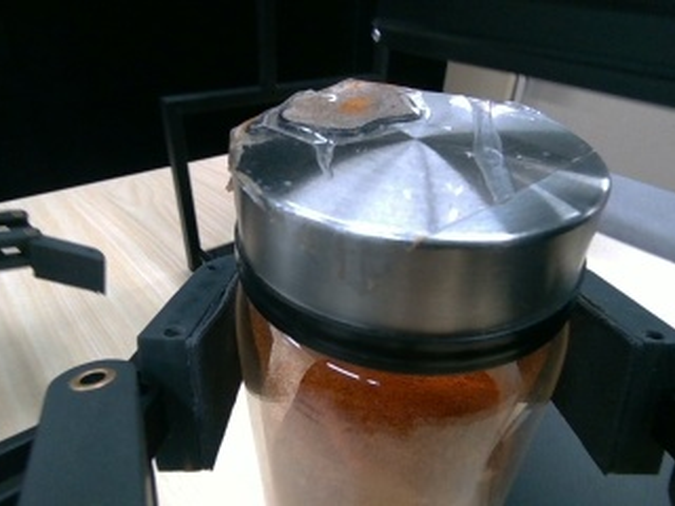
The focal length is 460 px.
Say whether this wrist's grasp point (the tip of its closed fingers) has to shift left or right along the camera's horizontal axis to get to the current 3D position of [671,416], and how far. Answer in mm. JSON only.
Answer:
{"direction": "right", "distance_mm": 40}

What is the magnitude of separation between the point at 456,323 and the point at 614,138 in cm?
172.4

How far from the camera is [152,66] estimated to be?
52.90 inches

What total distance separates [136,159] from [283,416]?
1530mm

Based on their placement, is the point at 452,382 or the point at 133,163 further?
the point at 133,163

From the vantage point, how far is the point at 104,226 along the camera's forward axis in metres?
0.512

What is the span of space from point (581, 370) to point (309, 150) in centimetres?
6.2

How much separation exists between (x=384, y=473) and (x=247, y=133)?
0.195 feet

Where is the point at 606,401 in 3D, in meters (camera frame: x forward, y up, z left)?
(0.076, -0.025, -0.045)

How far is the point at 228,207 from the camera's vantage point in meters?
0.553

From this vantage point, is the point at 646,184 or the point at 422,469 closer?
the point at 422,469

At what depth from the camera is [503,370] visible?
0.219 ft

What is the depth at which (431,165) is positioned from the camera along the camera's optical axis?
6.7 centimetres

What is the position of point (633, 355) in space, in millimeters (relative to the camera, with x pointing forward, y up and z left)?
(69, -16, -45)

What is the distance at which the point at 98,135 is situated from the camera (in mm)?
1337

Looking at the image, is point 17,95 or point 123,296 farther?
point 17,95

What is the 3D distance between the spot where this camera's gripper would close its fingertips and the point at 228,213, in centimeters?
45.2

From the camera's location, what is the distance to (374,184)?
62 mm

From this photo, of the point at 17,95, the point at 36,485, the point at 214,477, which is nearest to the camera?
the point at 36,485

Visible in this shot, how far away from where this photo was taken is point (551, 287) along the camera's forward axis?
63 millimetres

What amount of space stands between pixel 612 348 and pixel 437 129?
4.6 centimetres

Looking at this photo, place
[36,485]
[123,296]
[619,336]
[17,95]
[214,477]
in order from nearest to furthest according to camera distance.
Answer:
[36,485], [619,336], [214,477], [123,296], [17,95]

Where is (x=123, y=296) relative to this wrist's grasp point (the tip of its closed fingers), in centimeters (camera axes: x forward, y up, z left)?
(29.8, -3.2, 20.1)

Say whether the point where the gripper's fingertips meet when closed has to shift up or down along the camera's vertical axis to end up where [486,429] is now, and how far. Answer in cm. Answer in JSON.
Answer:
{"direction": "down", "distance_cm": 2.1}

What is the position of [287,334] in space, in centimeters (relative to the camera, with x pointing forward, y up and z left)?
(6.9, -1.2, 0.7)

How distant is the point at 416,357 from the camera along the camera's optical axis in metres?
0.063

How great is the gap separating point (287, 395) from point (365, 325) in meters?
0.023
